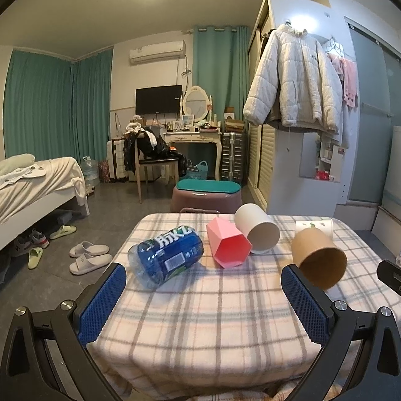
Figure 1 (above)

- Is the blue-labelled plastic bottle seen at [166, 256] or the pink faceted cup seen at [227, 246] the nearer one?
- The blue-labelled plastic bottle
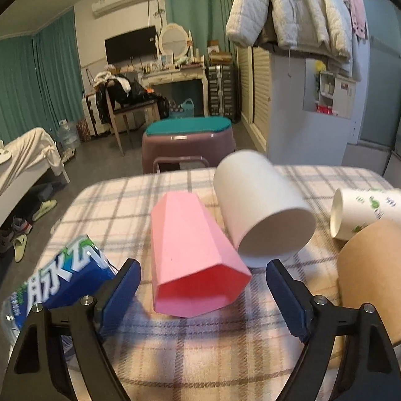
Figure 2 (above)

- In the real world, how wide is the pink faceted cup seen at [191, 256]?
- 54 millimeters
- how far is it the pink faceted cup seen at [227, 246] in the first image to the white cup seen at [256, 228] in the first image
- 68 millimeters
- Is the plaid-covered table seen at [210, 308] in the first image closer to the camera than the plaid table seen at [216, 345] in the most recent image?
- No
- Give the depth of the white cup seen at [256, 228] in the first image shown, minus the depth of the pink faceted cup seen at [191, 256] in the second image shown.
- 224 millimeters
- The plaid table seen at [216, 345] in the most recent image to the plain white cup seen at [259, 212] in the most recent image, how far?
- 102 millimeters
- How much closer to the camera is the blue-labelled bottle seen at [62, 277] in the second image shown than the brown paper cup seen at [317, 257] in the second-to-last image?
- 197 millimeters
